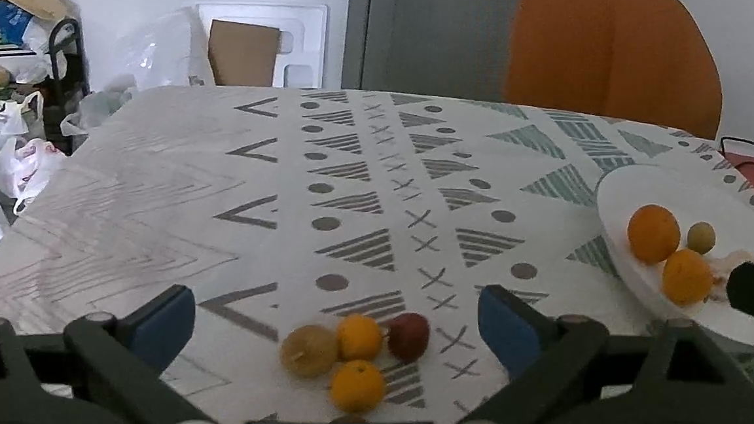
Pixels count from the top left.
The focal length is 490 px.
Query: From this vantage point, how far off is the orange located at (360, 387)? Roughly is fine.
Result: Its depth is about 20 cm.
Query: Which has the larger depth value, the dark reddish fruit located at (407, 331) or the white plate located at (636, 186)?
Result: Looks like the white plate.
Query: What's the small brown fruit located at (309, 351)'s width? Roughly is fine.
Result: I'd estimate 3 cm.
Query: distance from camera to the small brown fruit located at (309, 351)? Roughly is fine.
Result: The depth is 22 cm.
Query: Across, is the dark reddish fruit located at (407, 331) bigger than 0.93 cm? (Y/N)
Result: Y
